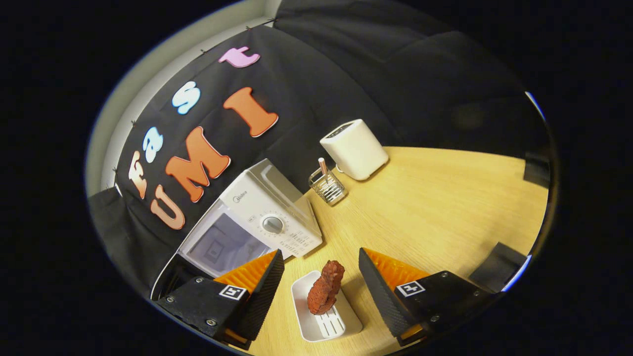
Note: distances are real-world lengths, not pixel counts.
Going straight from the spot at pixel <345, 255> to the spot at pixel <359, 210> covers 13 centimetres.
The camera sees the spot at pixel <349, 105> at a depth of 67 centimetres.
The spot at pixel <377, 207> lies at roughly 30 centimetres from the camera.
Along the camera's viewing axis, the spot at pixel <273, 233> is 27 centimetres out.
The spot at pixel <359, 210> sits 34 centimetres from the camera.
Depth-wise, of the spot at pixel <444, 195> and the spot at pixel <358, 211>, the nearer is the spot at pixel <444, 195>.
